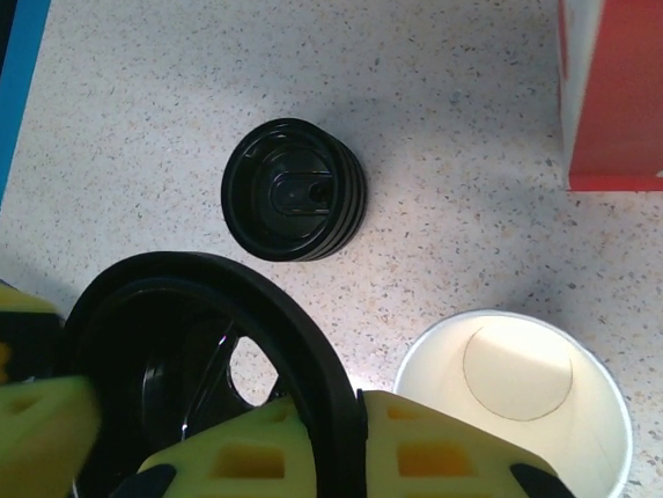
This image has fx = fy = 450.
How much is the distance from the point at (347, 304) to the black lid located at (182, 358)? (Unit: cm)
20.4 cm
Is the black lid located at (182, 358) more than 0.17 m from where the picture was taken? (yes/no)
no
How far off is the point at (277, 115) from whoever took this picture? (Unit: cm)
35.3 cm
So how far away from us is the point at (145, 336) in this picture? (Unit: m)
0.119 m
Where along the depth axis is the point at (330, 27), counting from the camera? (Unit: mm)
336 mm
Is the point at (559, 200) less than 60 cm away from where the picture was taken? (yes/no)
yes
